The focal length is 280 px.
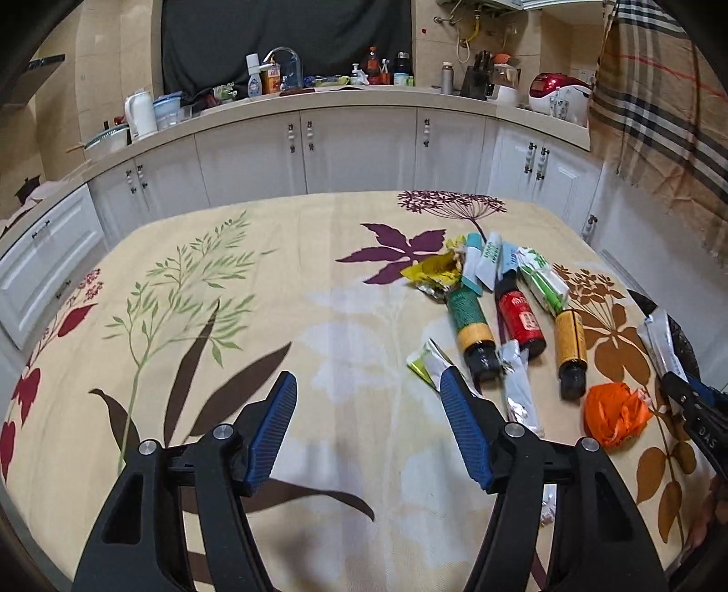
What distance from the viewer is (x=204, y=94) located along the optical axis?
3.348 feet

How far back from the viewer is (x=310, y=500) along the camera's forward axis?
0.376 ft

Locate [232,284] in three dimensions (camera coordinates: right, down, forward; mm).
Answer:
(-127, -20, 241)

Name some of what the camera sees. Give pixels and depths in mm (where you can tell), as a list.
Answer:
- yellow wrapper (435, 271): 229 mm
- green-and-white sachet (428, 362): 167 mm
- flowered worktop (255, 319): 208 mm
- orange bag (614, 417)

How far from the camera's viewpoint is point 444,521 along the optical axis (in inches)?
4.15

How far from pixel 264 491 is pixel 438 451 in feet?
0.317

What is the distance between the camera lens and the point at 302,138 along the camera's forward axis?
889mm

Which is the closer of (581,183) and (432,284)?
(432,284)

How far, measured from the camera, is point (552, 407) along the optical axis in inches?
5.78

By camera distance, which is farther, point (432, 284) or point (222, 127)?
point (222, 127)

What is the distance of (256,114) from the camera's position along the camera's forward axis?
780mm

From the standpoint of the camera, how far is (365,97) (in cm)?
79.1

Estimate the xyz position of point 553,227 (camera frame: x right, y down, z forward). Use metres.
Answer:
(0.270, -0.115, 0.332)

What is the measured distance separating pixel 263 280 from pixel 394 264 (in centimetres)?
12.3

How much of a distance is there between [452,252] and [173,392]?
252 mm

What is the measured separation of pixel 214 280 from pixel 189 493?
0.652 feet

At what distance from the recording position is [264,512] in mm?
107

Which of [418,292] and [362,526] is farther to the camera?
[418,292]
